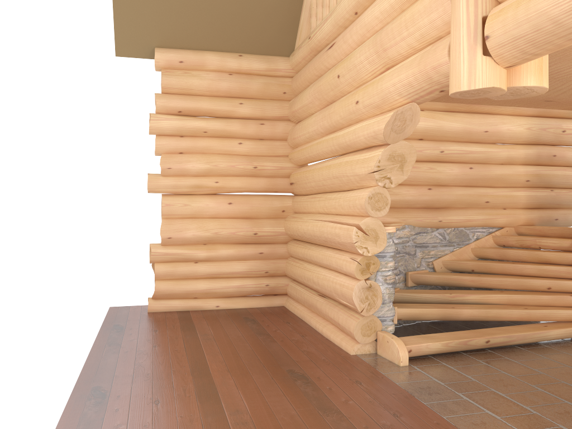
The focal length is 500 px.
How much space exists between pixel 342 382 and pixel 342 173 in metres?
2.64

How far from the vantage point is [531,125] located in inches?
305

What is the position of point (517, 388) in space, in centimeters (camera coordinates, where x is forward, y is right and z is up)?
(474, 222, -167)

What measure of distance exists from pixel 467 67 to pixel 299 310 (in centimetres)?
515

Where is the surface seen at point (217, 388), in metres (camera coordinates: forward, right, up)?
(4.75, -0.66, -1.67)

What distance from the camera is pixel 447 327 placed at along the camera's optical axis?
721 cm

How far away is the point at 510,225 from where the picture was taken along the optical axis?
780 centimetres

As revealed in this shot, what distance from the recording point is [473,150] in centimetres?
755

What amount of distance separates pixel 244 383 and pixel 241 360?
74 cm

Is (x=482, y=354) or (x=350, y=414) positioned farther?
(x=482, y=354)

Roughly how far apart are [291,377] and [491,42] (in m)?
3.56

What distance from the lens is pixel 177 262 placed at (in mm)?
8372

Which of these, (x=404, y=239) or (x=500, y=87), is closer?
(x=500, y=87)

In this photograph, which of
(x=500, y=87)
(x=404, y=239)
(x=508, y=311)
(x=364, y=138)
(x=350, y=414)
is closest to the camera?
(x=500, y=87)

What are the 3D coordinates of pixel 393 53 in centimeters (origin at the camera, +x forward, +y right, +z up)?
(498, 108, 162)

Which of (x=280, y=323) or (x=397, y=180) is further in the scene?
(x=280, y=323)

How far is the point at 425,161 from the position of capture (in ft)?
24.6

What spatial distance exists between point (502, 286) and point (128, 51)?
683 cm

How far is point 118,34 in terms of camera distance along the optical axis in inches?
312

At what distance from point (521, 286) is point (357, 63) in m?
3.83

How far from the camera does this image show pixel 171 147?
8.23 m

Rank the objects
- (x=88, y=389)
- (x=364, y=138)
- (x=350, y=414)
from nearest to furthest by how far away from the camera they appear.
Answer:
(x=350, y=414) < (x=88, y=389) < (x=364, y=138)

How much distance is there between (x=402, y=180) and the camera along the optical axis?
223 inches
